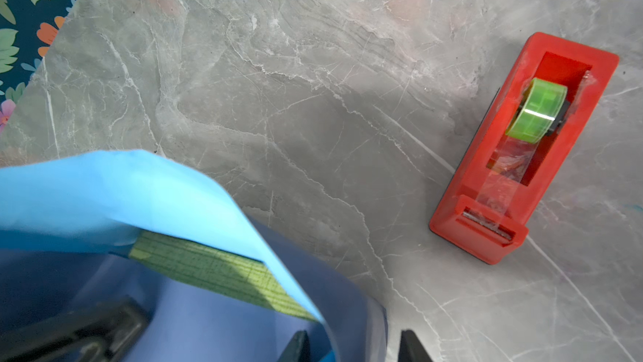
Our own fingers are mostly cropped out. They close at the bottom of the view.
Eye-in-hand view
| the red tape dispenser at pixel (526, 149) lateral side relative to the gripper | right |
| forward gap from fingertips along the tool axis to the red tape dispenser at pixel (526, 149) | 10.5 centimeters |
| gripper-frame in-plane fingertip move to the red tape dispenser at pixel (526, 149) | 12.1 centimeters to the right / 4.2 centimeters up |
